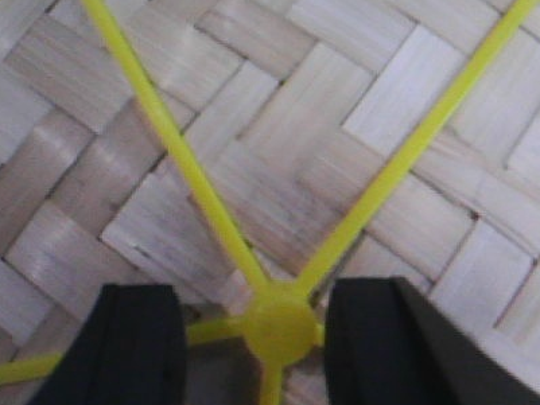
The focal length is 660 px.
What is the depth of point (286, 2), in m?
0.151
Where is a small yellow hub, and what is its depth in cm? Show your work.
Location: (280, 324)
Endpoints: (254, 301), (306, 353)
Span in the image = √((306 − 254)² + (353 − 301)²) = 74 px
Real span ≈ 1.5 cm
Distance from the camera = focal length × real span ÷ span in the image = 660 × 1.5 ÷ 74 = 13.4 cm
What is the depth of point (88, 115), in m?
0.145
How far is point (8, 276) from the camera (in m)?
0.142
